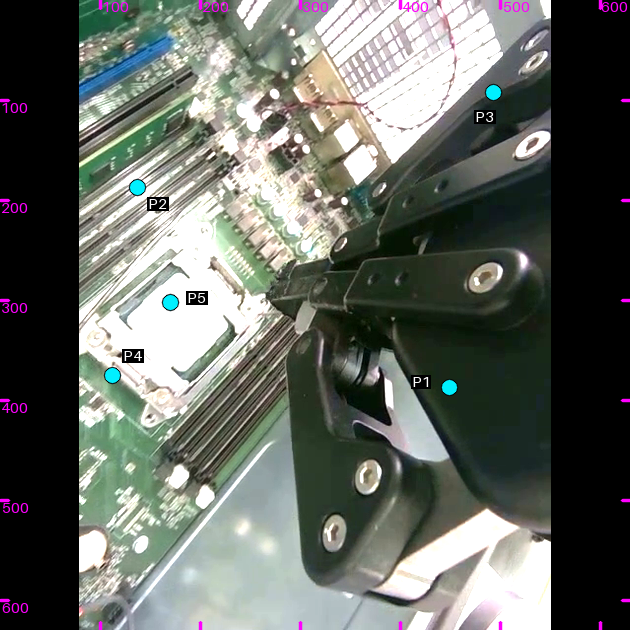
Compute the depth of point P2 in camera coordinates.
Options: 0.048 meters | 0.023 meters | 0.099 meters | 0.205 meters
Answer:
0.205 meters
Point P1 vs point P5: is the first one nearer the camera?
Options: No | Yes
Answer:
Yes
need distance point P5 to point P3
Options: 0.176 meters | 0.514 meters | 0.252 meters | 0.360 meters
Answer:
0.176 meters
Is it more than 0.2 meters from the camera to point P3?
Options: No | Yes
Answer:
No
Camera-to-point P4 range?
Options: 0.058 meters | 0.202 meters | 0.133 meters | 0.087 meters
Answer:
0.202 meters
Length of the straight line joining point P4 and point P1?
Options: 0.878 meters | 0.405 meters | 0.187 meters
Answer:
0.187 meters
